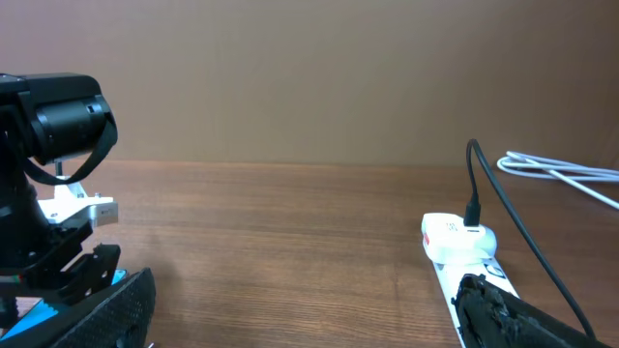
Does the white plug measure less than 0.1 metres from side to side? yes
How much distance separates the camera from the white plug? 0.334 metres
